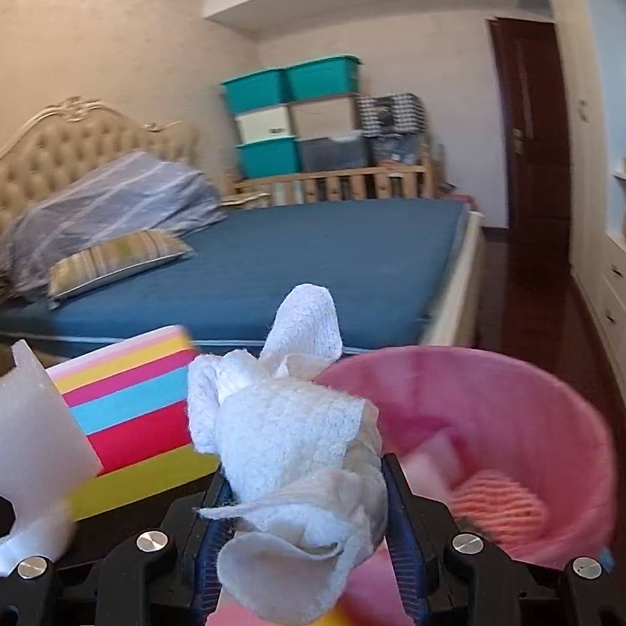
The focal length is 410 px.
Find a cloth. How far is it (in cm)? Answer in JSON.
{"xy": [300, 447], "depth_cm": 10.0}
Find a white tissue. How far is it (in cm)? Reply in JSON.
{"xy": [18, 444], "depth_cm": 13.5}
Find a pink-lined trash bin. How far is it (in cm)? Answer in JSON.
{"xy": [513, 420], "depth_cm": 32.0}
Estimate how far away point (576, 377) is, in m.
1.498
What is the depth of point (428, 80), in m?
3.019
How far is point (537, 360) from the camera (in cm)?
166.0
